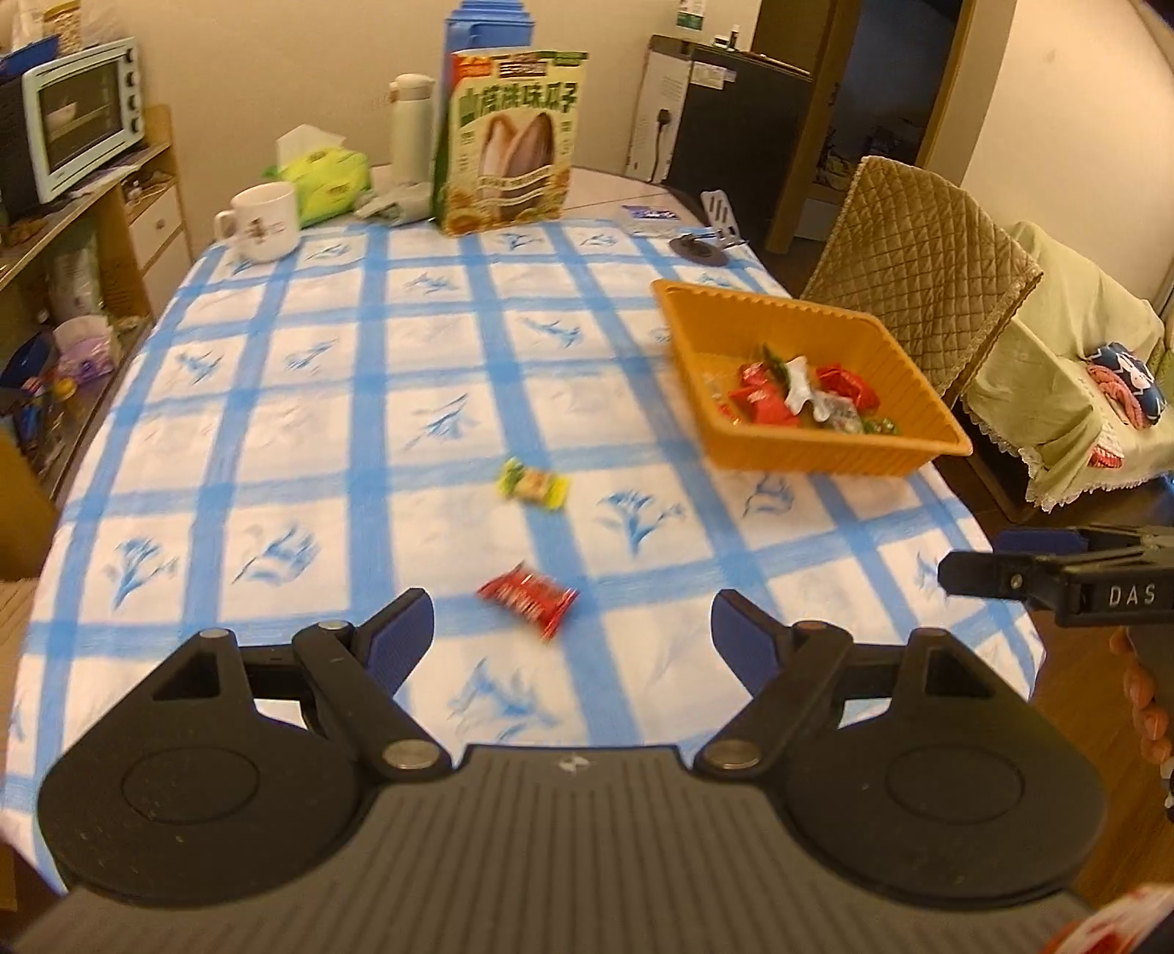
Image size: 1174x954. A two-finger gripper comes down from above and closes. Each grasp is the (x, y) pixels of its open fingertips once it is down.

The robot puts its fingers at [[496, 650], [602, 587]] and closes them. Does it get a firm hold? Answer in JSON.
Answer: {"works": true}

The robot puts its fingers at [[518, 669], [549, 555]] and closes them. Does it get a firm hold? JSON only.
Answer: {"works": true}

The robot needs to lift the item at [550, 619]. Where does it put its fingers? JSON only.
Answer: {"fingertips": [[502, 627], [552, 575]]}

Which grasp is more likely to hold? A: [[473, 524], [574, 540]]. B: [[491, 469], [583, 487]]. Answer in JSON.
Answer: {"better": "B", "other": "misses"}

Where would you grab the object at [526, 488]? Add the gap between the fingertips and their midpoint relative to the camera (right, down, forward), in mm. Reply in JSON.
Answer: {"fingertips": [[525, 513], [542, 466]], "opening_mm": 45, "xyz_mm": [-26, 17, 380]}

